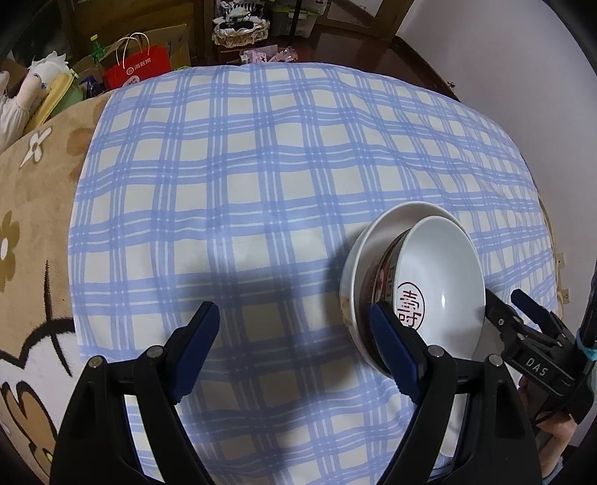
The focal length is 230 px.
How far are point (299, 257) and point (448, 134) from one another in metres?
0.316

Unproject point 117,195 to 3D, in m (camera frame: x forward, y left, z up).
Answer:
(0.165, 0.168, 0.045)

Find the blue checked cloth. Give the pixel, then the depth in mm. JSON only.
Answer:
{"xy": [261, 180], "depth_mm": 201}

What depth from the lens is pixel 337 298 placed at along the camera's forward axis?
0.182 m

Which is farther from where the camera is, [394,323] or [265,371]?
[265,371]

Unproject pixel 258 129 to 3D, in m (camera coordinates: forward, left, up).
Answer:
(0.217, 0.039, 0.118)

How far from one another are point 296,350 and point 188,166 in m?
0.190

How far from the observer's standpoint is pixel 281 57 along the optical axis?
2.455 ft

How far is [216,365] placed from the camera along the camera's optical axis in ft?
0.492

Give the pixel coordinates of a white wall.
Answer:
[521, 56]

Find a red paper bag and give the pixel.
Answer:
(136, 68)

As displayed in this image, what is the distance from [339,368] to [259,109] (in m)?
0.271

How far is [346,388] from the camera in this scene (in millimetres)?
161

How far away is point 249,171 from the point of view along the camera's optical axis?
20.2 cm

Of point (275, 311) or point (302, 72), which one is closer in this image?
point (275, 311)

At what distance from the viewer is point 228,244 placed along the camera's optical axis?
7.11 inches

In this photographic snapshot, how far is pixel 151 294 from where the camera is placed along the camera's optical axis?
154mm

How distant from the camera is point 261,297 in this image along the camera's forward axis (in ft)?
0.569

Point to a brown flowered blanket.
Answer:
[26, 208]

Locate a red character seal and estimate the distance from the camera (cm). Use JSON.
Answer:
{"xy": [410, 306], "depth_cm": 16.1}

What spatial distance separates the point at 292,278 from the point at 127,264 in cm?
14.2

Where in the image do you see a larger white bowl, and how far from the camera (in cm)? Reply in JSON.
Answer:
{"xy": [372, 239], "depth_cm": 15.2}

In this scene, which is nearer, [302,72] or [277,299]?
[277,299]
